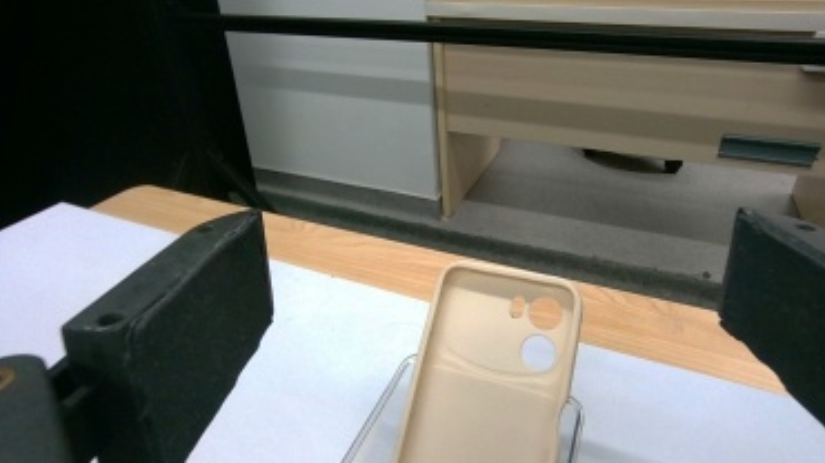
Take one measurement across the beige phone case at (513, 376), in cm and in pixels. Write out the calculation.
Physical size ≈ 8.1 cm
Opposite edges: (418, 358), (569, 387)
Apparent size = sqrt((569 - 418)^2 + (387 - 358)^2) = 154 px
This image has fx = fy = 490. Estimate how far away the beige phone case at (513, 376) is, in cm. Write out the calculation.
Depth = focal length * physical size / apparent size = 490 * 8.1 / 154 = 25.8 cm
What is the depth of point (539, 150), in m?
2.197
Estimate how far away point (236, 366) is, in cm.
7.9
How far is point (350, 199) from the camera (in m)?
1.831
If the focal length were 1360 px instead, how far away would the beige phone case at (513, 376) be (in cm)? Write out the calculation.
Depth = focal length * physical size / apparent size = 1360 * 8.1 / 154 = 71.5 cm
